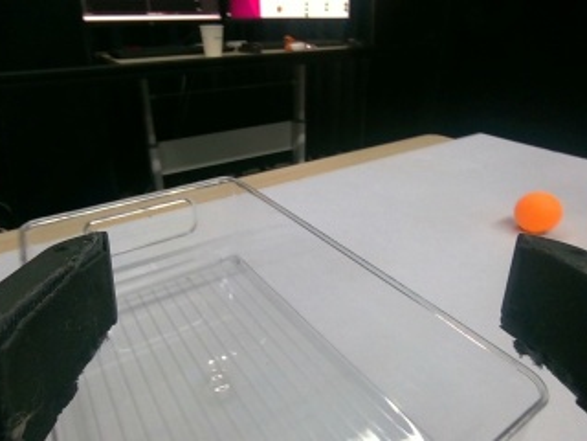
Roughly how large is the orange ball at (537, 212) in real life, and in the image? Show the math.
True size ≈ 4.0 cm
Edge pixels: (528, 193), (547, 230)
Size in the image = √((547 - 528)² + (230 - 193)²) = 42 px
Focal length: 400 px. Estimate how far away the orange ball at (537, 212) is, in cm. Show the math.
Depth = focal length · true size / size in the image = 400 · 4.0 / 42 = 38.1 cm
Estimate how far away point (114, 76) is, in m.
1.01
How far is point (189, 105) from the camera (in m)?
1.83
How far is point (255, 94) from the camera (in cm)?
196.1
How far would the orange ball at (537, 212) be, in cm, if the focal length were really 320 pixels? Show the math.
Depth = focal length · true size / size in the image = 320 · 4.0 / 42 = 30.5 cm
